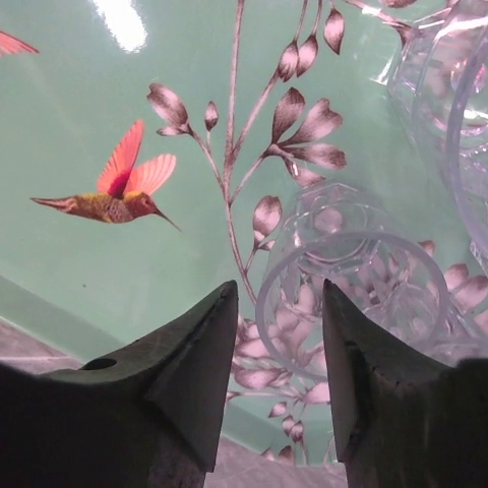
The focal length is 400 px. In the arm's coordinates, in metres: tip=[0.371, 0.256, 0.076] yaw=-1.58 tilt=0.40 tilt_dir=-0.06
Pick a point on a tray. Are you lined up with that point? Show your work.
Tray: pixel (61, 264)
Spot straight below the gripper: (280, 230)
Gap right in the image ≈ -0.114 m
Gap up in the image ≈ -0.020 m
Image right, in the arm's axes = (cos(yaw), sin(yaw)) = (cos(-1.58), sin(-1.58)) = (-0.009, -1.000)
Image up, in the arm's axes = (-sin(yaw), cos(yaw)) = (1.000, -0.009)
Move = gap right × image right + gap up × image up = -0.114 × (-0.009, -1.000) + (-0.020) × (1.000, -0.009) = (-0.019, 0.114) m
New position = tip + move = (0.371, 0.256) + (-0.019, 0.114) = (0.352, 0.370) m
Length of the move = √((-0.019)² + 0.114²) = 0.116 m
Lined up (within 0.02 m)? 0.116 ≥ 0.02, so no
